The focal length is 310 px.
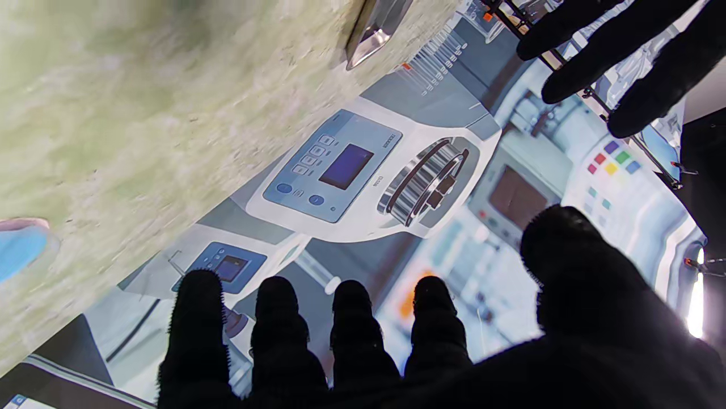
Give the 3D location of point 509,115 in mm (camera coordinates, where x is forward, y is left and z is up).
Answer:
(1015, -488, 296)

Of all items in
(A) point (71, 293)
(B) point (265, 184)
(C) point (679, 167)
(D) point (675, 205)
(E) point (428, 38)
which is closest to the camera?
(A) point (71, 293)

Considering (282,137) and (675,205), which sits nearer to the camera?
(282,137)

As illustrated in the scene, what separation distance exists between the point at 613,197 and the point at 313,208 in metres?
1.037

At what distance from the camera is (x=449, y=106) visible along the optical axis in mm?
925

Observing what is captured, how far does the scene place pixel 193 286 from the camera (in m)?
0.103

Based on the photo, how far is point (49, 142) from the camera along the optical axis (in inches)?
7.00

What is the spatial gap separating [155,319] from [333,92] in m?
0.492

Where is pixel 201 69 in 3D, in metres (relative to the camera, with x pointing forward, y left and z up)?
(0.234, 0.121, 0.103)

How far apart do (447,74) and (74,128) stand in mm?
988

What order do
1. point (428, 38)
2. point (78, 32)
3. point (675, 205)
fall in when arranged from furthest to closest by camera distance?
point (675, 205)
point (428, 38)
point (78, 32)

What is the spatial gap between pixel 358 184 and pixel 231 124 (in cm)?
39.4

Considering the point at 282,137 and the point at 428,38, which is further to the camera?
the point at 428,38

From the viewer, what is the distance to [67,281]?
322 millimetres

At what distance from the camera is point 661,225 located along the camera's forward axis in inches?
42.27

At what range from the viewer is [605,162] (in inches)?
42.41

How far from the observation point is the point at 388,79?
0.878 metres

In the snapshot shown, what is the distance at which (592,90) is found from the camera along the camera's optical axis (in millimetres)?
1366

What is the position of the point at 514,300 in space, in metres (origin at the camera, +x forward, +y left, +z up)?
(0.736, -0.365, -0.226)

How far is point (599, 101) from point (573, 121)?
0.449m

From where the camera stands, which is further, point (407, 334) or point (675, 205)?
point (675, 205)

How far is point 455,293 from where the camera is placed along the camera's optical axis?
68.3 cm

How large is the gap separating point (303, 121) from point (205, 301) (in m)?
0.488
